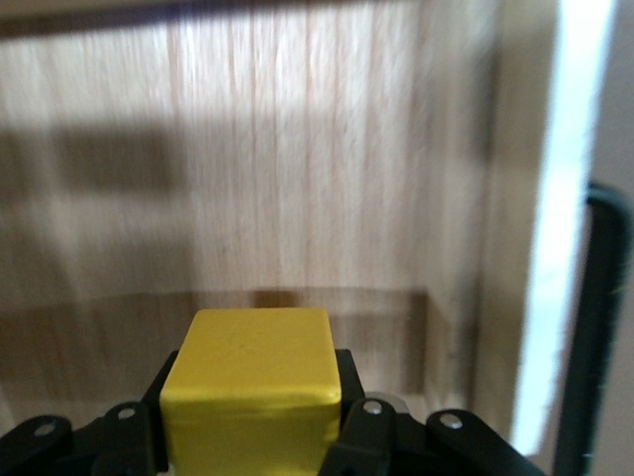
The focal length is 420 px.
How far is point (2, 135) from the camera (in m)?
0.174
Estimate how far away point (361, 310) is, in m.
0.182
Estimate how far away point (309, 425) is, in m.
0.109
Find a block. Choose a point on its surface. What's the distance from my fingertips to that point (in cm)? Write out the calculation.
Where the fingertips would meet: at (260, 369), depth: about 16.4 cm
Block: at (254, 373), depth: about 11.4 cm
Ahead = object depth - fingertip depth = 11.4 - 16.4 = -5.0 cm
Right of the fingertips: about 0.2 cm
Down from the fingertips: about -1.7 cm
Straight-line distance = sqrt(ahead^2 + right^2 + down^2) = sqrt((-5.0)^2 + 0.2^2 + (-1.7)^2) = 5.3 cm
